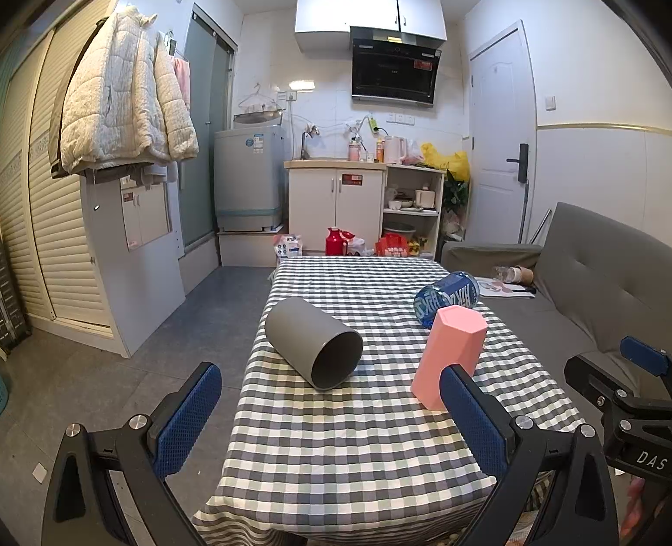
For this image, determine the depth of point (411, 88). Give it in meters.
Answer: about 1.846 meters
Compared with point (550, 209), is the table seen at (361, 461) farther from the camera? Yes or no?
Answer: no
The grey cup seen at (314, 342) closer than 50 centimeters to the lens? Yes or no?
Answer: yes
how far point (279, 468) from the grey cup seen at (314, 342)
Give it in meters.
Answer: about 0.122 meters
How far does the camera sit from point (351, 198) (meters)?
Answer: about 1.949 meters
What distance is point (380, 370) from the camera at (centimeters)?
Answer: about 29.7 centimeters
